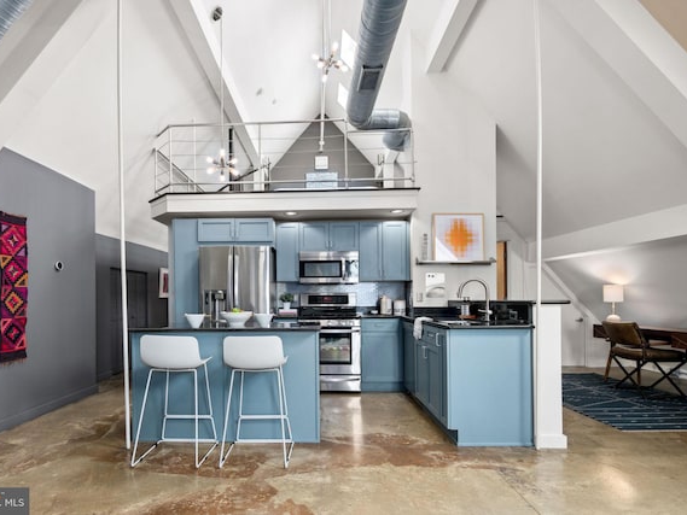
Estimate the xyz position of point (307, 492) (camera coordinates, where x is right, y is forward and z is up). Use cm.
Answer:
(-23, 260, -146)

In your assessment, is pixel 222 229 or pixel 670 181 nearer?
pixel 670 181

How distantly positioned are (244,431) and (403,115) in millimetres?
4562

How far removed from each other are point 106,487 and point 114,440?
0.94m

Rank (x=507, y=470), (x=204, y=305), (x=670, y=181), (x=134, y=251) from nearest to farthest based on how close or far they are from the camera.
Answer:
(x=507, y=470) < (x=670, y=181) < (x=204, y=305) < (x=134, y=251)

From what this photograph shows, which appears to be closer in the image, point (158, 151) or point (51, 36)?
point (51, 36)

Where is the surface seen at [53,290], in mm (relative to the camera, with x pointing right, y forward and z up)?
(-3215, 4588, -362)

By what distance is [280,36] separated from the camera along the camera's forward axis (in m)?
6.65

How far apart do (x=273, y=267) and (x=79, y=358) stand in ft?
8.54

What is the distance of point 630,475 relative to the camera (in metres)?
2.89

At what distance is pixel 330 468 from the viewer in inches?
117

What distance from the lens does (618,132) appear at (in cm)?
418

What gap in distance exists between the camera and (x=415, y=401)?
481 cm

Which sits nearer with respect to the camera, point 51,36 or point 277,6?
point 51,36

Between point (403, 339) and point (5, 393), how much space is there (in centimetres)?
421

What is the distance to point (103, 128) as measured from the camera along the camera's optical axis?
15.6 ft

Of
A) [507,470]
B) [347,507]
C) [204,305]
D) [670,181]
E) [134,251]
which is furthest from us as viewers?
[134,251]

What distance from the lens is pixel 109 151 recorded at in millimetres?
5144

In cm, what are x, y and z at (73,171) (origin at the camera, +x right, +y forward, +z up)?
(-319, 488, 101)

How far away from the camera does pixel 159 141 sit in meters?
6.05

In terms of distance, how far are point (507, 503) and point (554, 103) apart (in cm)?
394

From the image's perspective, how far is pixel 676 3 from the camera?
10.1 ft

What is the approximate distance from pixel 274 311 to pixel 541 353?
3.55 meters
